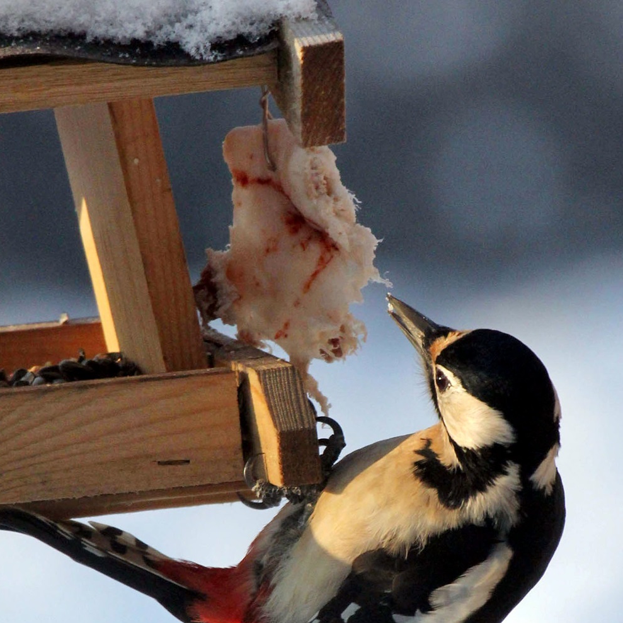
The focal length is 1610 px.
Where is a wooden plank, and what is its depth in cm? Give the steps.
Position in the image: (157, 232)
Endpoints: (130, 101), (186, 367)
Apparent size = sqrt((186 - 130)**2 + (367 - 101)**2) = 272 px
Actual size ~ 8.0 cm
Depth = focal length * actual size / apparent size = 1610 * 8.0 / 272 = 47.4 cm
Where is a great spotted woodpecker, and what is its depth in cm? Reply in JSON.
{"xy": [372, 549], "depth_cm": 49.5}
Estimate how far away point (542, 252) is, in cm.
70.4
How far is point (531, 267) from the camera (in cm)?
70.4
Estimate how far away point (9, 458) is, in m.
0.452
